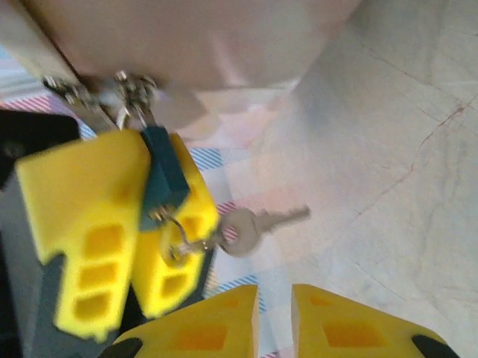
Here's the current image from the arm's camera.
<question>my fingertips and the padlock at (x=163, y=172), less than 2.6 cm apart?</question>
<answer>No</answer>
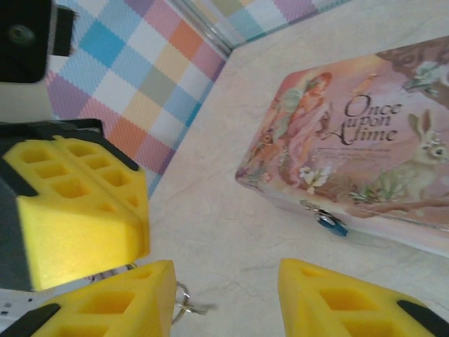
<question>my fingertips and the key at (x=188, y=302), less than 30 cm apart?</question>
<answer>No</answer>
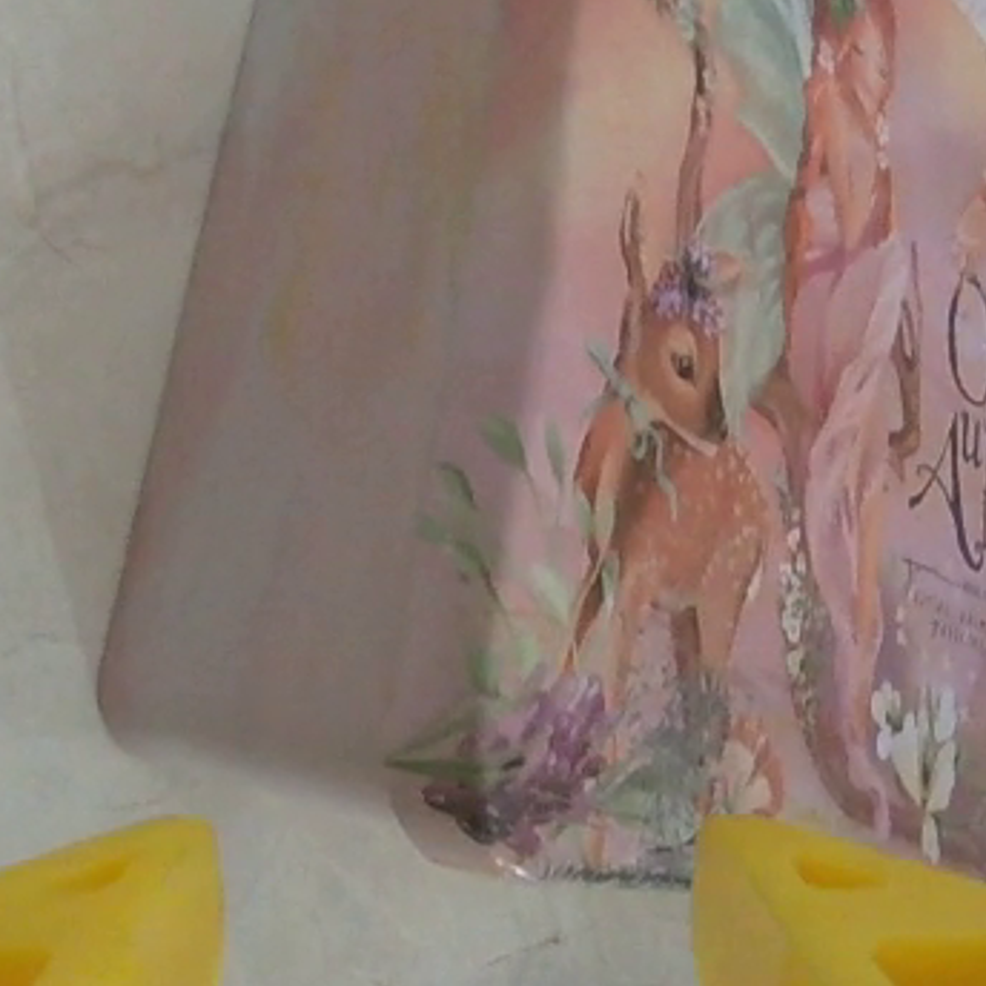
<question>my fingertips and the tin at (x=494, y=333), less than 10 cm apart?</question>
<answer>Yes</answer>
